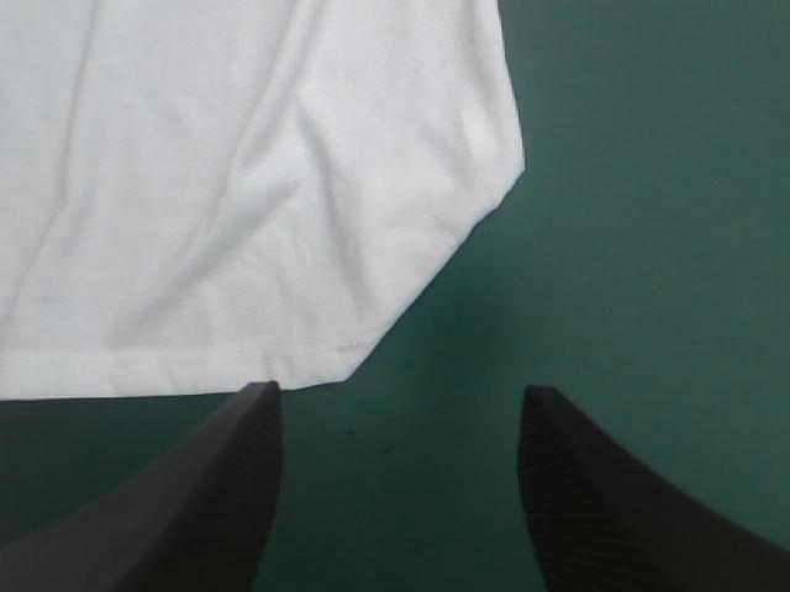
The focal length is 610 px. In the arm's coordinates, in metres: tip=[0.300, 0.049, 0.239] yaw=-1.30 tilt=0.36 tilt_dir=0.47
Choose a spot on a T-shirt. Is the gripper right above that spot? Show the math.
T-shirt: pixel (236, 185)
Going straight down, the gripper lands at: (420, 332)
Error right in the image ≈ -0.087 m
Error up in the image ≈ 0.067 m
Image right, in the arm's axes = (cos(yaw), sin(yaw)) = (cos(-1.30), sin(-1.30)) = (0.267, -0.964)
Image up, in the arm's axes = (-sin(yaw), cos(yaw)) = (0.964, 0.267)
Move = error right * image right + error up * image up = -0.087 * (0.267, -0.964) + 0.067 * (0.964, 0.267) = (0.041, 0.102) m
New position = tip + move = (0.300, 0.049) + (0.041, 0.102) = (0.341, 0.151) m
Length of the move = sqrt(0.041^2 + 0.102^2) = 0.110 m
Lined up (within 0.02 m)? 0.110 >= 0.02, so no
